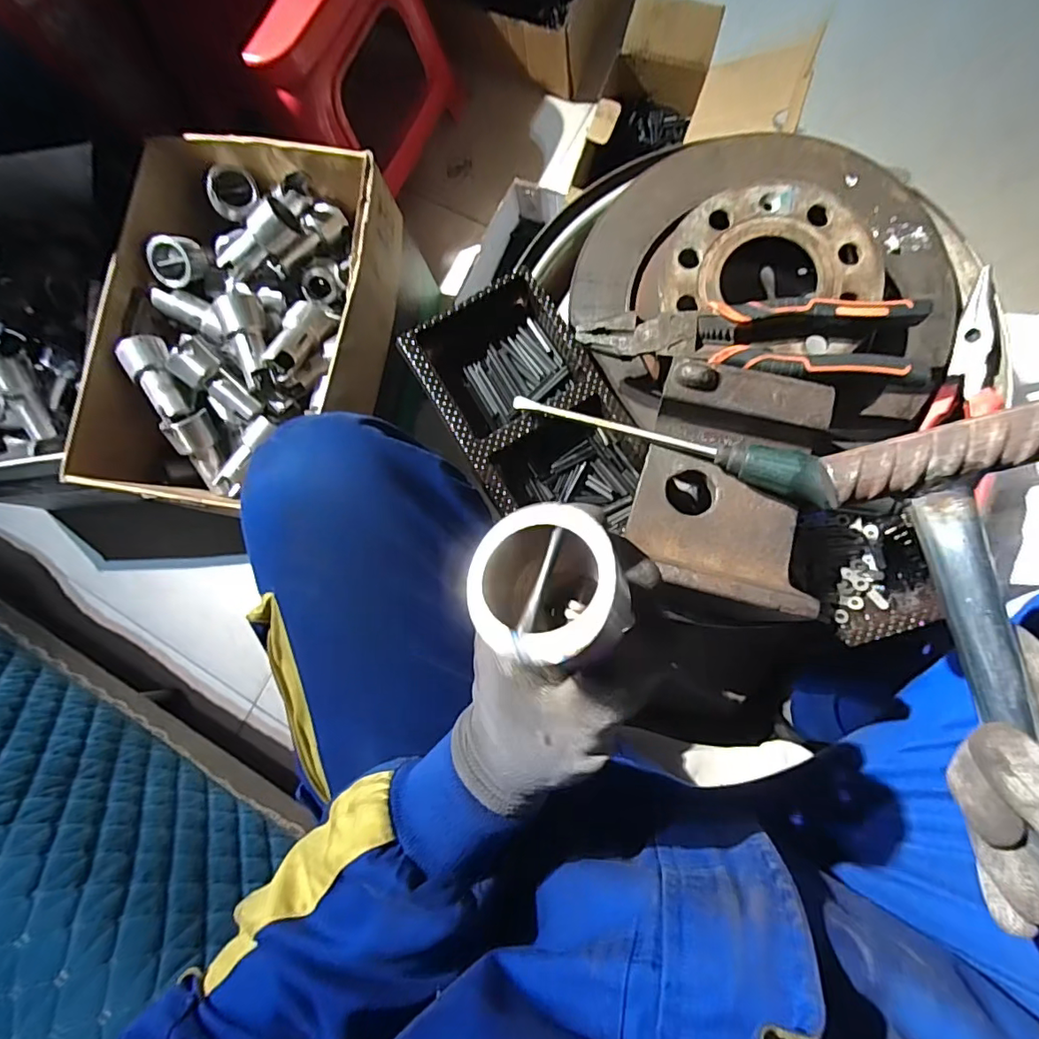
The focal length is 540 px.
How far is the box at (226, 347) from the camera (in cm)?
59.4
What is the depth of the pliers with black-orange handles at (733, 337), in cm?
36.5
